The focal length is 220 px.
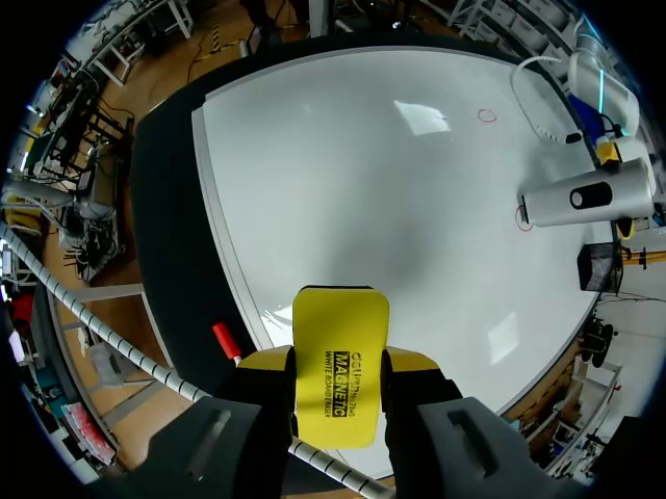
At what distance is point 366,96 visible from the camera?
0.21 metres

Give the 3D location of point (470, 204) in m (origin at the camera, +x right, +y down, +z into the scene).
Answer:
(0.146, -0.056, 0.206)

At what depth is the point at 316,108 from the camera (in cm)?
20.5

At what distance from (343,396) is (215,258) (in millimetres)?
174

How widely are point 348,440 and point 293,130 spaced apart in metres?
0.27

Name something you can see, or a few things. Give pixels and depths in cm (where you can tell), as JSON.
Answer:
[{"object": "red marker", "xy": [228, 338], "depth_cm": 18.7}, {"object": "probe", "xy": [584, 197]}, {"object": "yellow eraser", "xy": [341, 365], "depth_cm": 9.6}]

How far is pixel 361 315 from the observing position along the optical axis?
0.324ft

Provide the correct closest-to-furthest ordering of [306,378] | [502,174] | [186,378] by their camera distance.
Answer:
[306,378]
[186,378]
[502,174]

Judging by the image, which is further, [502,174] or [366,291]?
[502,174]

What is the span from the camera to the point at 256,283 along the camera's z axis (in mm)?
193

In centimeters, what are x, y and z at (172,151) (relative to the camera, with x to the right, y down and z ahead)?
(-21.3, -13.2, 19.7)

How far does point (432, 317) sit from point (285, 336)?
0.473ft

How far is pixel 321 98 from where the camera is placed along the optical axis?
8.10 inches

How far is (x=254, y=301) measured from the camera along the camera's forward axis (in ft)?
0.63

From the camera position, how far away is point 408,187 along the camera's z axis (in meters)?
0.20

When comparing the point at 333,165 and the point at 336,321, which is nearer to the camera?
the point at 336,321

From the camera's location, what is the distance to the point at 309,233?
0.20m

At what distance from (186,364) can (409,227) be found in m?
0.29
